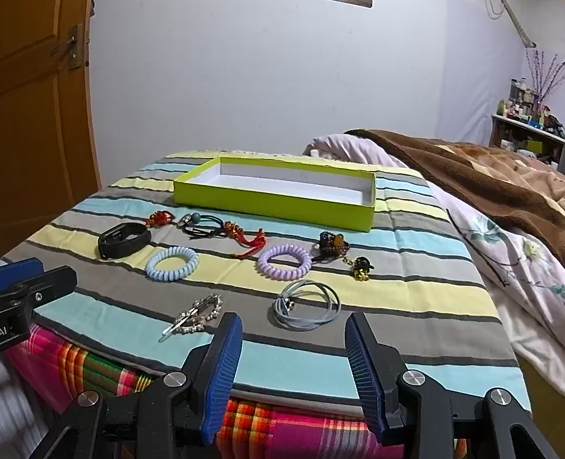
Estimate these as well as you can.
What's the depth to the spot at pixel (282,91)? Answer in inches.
Its depth is about 56.4 in.
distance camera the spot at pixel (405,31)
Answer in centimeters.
About 141.1 cm.
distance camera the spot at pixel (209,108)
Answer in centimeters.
Its depth is about 137.5 cm.
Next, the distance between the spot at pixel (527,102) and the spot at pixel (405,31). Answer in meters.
Looks like 1.376 m.
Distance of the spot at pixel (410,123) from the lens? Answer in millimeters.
Roughly 1717 mm from the viewpoint.
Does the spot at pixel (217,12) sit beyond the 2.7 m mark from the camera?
No.
